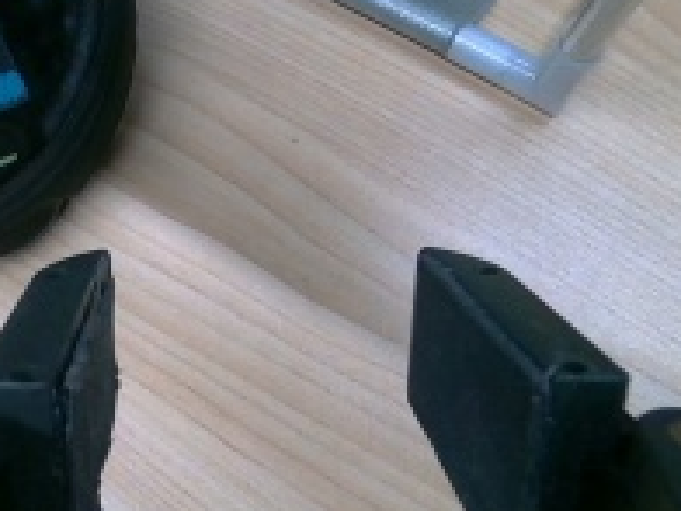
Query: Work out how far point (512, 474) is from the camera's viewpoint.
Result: Approx. 8.0 centimetres
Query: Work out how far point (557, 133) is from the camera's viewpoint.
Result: Approx. 22.9 centimetres
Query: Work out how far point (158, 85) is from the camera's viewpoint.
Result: Approx. 22.1 centimetres
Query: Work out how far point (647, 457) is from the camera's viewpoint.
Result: Approx. 7.2 centimetres
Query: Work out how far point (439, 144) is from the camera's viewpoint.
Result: Approx. 22.4 centimetres
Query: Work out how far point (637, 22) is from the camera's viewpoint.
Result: Approx. 24.1 centimetres
